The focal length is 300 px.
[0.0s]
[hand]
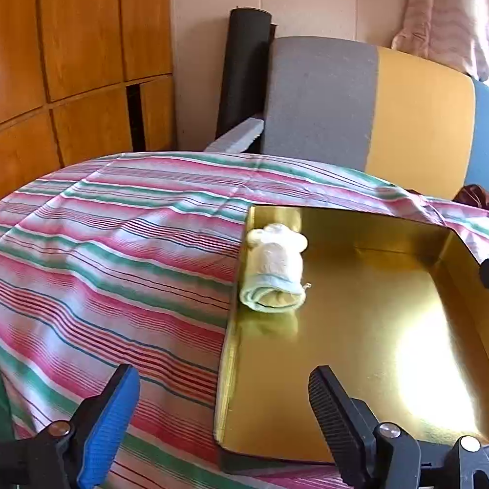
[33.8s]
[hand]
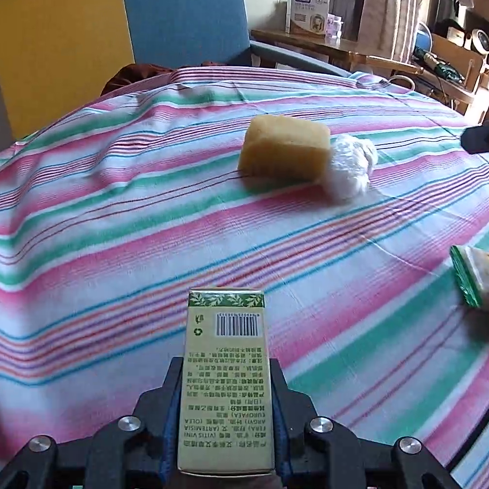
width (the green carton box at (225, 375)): 2.8 cm
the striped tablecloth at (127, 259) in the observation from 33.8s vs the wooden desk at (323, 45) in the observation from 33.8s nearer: the striped tablecloth
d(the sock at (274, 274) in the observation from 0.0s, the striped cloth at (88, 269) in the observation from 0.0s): 20.9 cm
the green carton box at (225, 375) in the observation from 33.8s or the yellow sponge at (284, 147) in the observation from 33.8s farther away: the yellow sponge
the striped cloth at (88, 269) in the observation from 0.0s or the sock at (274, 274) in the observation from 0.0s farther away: the striped cloth
